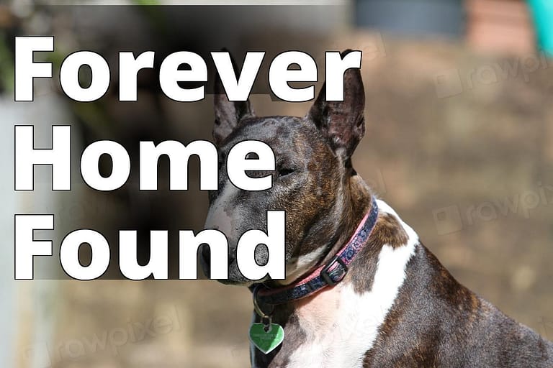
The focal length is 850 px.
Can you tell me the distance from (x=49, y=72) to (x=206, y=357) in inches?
98.4

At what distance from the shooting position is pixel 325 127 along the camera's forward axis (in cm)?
309

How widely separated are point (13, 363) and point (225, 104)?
3.26 metres

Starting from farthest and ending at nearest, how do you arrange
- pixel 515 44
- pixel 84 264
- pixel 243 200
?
pixel 515 44, pixel 84 264, pixel 243 200

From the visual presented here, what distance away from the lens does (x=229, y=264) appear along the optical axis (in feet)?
8.96

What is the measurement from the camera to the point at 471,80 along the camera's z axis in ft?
21.7

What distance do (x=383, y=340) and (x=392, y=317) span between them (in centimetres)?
9

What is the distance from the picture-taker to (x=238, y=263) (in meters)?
2.78

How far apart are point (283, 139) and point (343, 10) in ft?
14.9

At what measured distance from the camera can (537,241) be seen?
21.6 feet

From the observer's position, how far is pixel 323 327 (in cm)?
297

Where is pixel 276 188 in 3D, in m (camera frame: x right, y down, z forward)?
(0.00, 0.02, 2.90)

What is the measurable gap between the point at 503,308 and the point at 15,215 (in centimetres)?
366

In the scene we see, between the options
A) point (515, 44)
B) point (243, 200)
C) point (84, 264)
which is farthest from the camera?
point (515, 44)

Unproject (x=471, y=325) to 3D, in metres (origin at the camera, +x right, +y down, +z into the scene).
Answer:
(0.70, 0.51, 3.06)

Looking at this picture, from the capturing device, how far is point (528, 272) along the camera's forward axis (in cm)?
660

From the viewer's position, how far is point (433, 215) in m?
6.50

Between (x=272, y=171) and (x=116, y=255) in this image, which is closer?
(x=272, y=171)

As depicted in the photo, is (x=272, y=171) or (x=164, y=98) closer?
(x=272, y=171)

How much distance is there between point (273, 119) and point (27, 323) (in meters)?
3.50

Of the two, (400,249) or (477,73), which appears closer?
(400,249)

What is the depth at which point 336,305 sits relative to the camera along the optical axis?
9.75 feet

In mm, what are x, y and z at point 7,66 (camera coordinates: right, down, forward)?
(-2027, -887, 6430)
